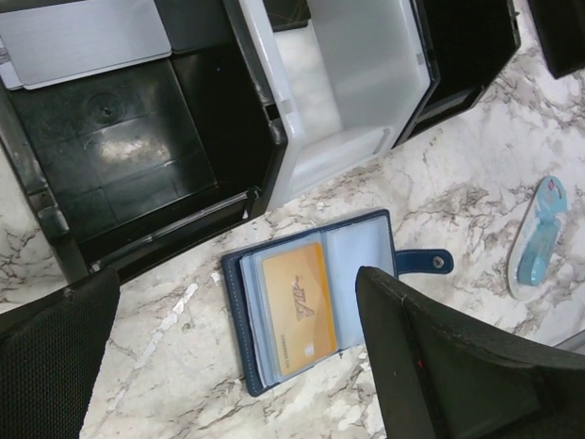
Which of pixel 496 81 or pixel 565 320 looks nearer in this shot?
pixel 496 81

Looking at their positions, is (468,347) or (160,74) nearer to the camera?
(468,347)

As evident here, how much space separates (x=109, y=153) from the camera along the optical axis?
22.8cm

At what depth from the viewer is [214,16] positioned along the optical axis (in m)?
0.202

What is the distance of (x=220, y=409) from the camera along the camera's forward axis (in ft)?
0.901

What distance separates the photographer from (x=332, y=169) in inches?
10.91

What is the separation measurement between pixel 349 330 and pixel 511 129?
0.313m

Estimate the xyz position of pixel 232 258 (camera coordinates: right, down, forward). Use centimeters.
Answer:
(-4.1, 2.6, 27.1)

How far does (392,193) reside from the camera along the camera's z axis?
1.209 feet

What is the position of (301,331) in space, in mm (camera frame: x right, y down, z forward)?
(6, 81, 298)

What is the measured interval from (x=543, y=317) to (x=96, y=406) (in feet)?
1.710

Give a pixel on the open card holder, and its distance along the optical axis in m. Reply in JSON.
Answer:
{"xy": [301, 309], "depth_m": 0.298}

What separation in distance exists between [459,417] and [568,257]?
1.931ft

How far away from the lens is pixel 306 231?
31.1 cm

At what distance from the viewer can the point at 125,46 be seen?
0.752 feet

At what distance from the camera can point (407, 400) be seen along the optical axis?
10.4 centimetres

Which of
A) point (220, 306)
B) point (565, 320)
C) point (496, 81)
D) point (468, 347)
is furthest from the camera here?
point (565, 320)

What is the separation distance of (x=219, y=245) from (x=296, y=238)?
60mm
